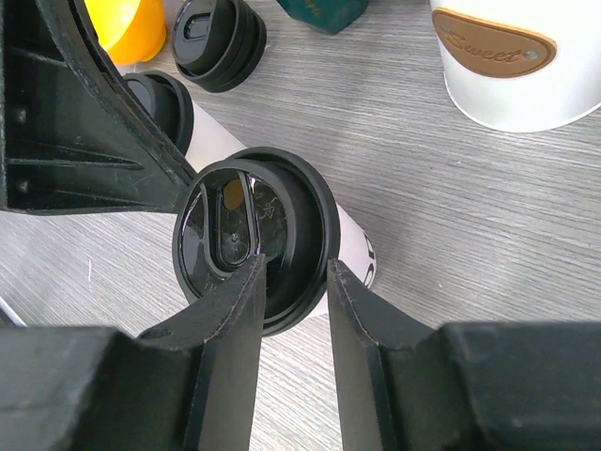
Only counting the approach direction, the cup at (x=261, y=201) is forward of the fingertip plane by 1 inch.
From the lens, the black lid at (x=205, y=23) is about 13 inches away.
Relative to the end effector, the black lid at (x=205, y=23) falls on the left.
